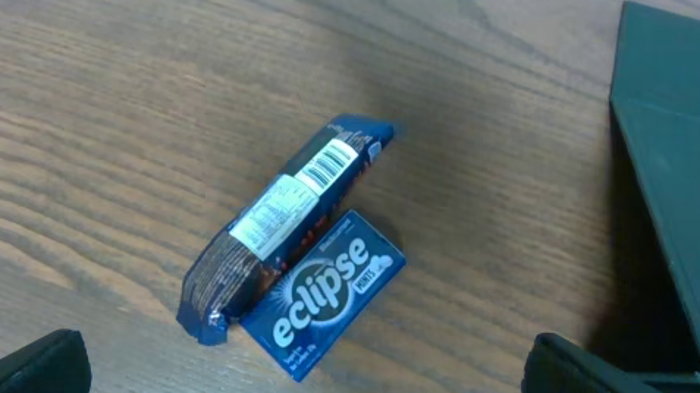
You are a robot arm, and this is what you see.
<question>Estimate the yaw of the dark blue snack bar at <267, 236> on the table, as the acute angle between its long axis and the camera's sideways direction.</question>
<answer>51 deg</answer>
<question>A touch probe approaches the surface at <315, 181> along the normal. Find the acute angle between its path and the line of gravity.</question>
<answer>3 deg</answer>
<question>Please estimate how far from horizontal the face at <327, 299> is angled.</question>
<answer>2 deg</answer>
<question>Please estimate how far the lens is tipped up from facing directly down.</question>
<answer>20 deg</answer>
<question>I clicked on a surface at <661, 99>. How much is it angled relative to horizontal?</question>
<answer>3 deg</answer>
